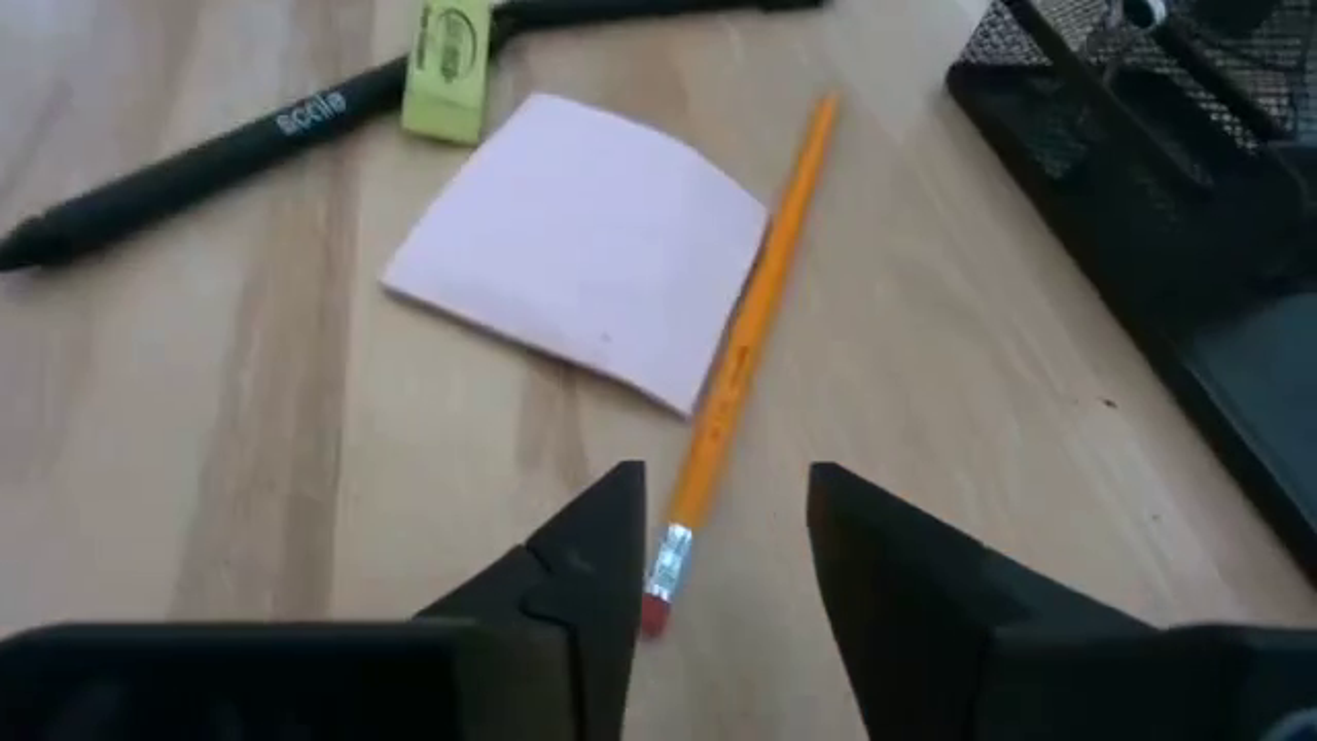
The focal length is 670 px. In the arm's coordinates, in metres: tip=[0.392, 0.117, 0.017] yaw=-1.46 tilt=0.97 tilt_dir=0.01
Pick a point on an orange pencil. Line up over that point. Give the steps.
Orange pencil: pixel (752, 291)
Spot straight below the gripper: (700, 534)
Offset right in the picture ~ 0.015 m
Offset up in the picture ~ 0.064 m
Picture right, in the arm's axes = (cos(yaw), sin(yaw)) = (cos(-1.46), sin(-1.46)) = (0.111, -0.994)
Picture up, in the arm's axes = (-sin(yaw), cos(yaw)) = (0.994, 0.111)
Move = offset right * picture right + offset up * picture up = 0.015 * (0.111, -0.994) + 0.064 * (0.994, 0.111) = (0.065, -0.008) m
Target = tip + move = (0.392, 0.117) + (0.065, -0.008) = (0.457, 0.109) m
Length of the move = sqrt(0.065**2 + (-0.008)**2) = 0.065 m
Lined up before the move (within 0.02 m)? 0.065 >= 0.02, so no
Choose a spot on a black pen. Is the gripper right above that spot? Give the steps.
Black pen: pixel (196, 153)
Spot straight below the gripper: (700, 534)
Offset right in the picture ~ -0.117 m
Offset up in the picture ~ 0.081 m
Picture right, in the arm's axes = (cos(yaw), sin(yaw)) = (cos(-1.46), sin(-1.46)) = (0.111, -0.994)
Picture up, in the arm's axes = (-sin(yaw), cos(yaw)) = (0.994, 0.111)
Move = offset right * picture right + offset up * picture up = -0.117 * (0.111, -0.994) + 0.081 * (0.994, 0.111) = (0.068, 0.125) m
Target = tip + move = (0.392, 0.117) + (0.068, 0.125) = (0.460, 0.242) m
Length of the move = sqrt(0.068**2 + 0.125**2) = 0.142 m
Lined up (within 0.02 m)? 0.142 >= 0.02, so no
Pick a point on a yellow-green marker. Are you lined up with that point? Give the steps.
Yellow-green marker: pixel (447, 48)
Spot straight below the gripper: (700, 534)
Offset right in the picture ~ -0.068 m
Offset up in the picture ~ 0.126 m
Picture right, in the arm's axes = (cos(yaw), sin(yaw)) = (cos(-1.46), sin(-1.46)) = (0.111, -0.994)
Picture up, in the arm's axes = (-sin(yaw), cos(yaw)) = (0.994, 0.111)
Move = offset right * picture right + offset up * picture up = -0.068 * (0.111, -0.994) + 0.126 * (0.994, 0.111) = (0.118, 0.082) m
Target = tip + move = (0.392, 0.117) + (0.118, 0.082) = (0.510, 0.199) m
Length of the move = sqrt(0.118**2 + 0.082**2) = 0.144 m
Lined up (within 0.02 m)? 0.144 >= 0.02, so no
